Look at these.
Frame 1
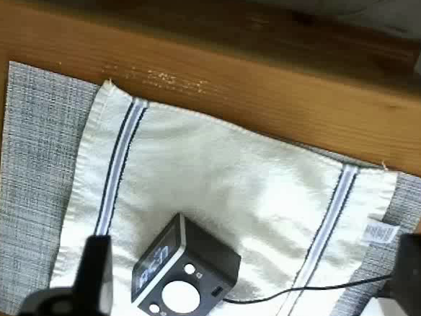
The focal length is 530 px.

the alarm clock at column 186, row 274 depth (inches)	20.6
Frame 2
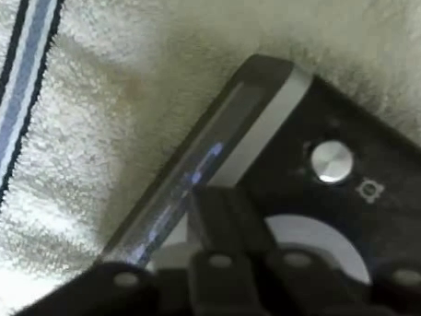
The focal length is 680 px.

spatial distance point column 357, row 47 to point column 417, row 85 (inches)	0.9
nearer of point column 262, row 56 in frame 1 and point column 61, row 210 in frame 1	point column 262, row 56 in frame 1
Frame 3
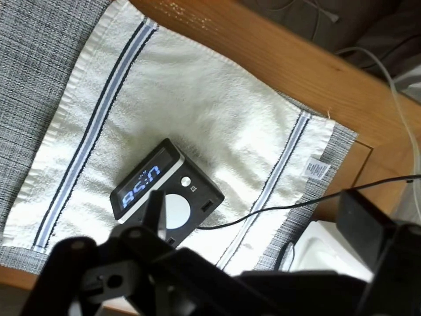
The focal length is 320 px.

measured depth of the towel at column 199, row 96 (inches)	14.9
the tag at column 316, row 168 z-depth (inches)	17.2
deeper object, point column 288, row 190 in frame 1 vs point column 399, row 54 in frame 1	point column 399, row 54 in frame 1
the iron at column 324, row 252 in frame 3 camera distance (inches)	15.7
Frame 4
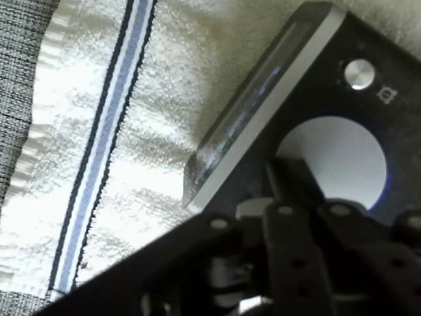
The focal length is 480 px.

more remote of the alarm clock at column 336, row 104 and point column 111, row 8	point column 111, row 8
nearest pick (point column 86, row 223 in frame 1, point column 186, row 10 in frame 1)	point column 86, row 223 in frame 1
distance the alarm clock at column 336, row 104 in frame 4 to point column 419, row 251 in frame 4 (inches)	2.6
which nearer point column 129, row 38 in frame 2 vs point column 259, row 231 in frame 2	point column 259, row 231 in frame 2
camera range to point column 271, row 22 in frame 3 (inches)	14.9
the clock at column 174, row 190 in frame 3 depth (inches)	13.0
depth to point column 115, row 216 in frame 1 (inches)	22.9
